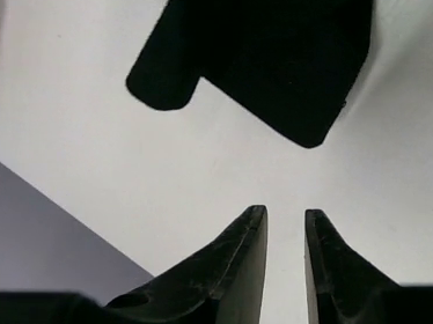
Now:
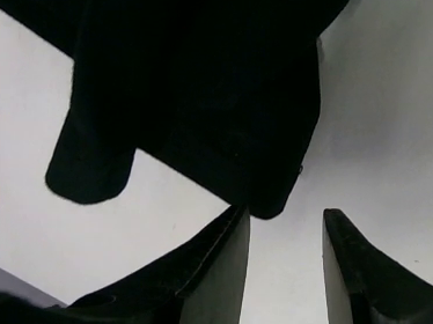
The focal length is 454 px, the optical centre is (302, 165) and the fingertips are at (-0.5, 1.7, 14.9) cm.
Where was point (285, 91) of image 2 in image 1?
[342, 29]
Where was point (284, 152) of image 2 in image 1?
[332, 85]
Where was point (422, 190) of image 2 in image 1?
out of view
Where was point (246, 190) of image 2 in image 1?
[292, 118]
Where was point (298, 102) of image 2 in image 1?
[350, 40]
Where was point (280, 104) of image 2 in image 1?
[337, 39]
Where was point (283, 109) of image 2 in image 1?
[338, 44]
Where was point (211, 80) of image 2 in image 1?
[281, 10]
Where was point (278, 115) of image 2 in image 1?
[334, 48]
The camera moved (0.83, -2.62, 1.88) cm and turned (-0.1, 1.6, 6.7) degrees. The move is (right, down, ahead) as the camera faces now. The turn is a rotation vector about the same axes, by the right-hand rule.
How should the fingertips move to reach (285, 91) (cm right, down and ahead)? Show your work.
Match in image 1: (342, 29)
Lens distortion: small
With the camera's turn undone = (342, 29) rotated by (0.1, -1.6, -6.7) degrees = (313, 25)
Shift in y = 25 − 91 = -66 px
Pixels from centre = 25 − 165 = -140 px
Depth = (focal length × move down − pixels from centre × move ahead) / shift = (454 × (-2.62) − (-140) × 1.88) / (-66) = (-1189.48 − (-263.2)) / (-66) = -926.28 / (-66) = 14.0 cm
Right of the camera = (x − centre x) × depth / focal length = (285 − 302) × 14.0 / 454 = -0.5 cm
Down from the camera = (y − centre y) × depth / focal length = (91 − 165) × 14.0 / 454 = -2.3 cm
From the fingertips = (right, down, depth) − fingertips = (-0.5, -2.3, 14.0) − (-0.5, 1.7, 14.9) = (0.0, -4.0, -0.9) cm
Would closing now pinch that exact spot? no
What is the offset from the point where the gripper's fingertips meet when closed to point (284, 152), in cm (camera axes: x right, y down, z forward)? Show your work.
Match in image 1: (332, 85)
Lens distortion: small
With the camera's turn undone = (332, 85) rotated by (0.1, -1.6, -6.7) degrees = (310, 82)
Shift in y = 82 − 152 = -70 px
Pixels from centre = 82 − 165 = -83 px
Depth = (focal length × move down − pixels from centre × move ahead) / shift = (454 × (-2.62) − (-83) × 1.88) / (-70) = (-1189.48 − (-156.04)) / (-70) = -1033.44 / (-70) = 14.8 cm
Right of the camera = (x − centre x) × depth / focal length = (284 − 302) × 14.8 / 454 = -0.6 cm
Down from the camera = (y − centre y) × depth / focal length = (152 − 165) × 14.8 / 454 = -0.4 cm
From the fingertips = (right, down, depth) − fingertips = (-0.6, -0.4, 14.8) − (-0.5, 1.7, 14.9) = (-0.1, -2.1, -0.1) cm
Would closing now pinch that exact spot? maybe
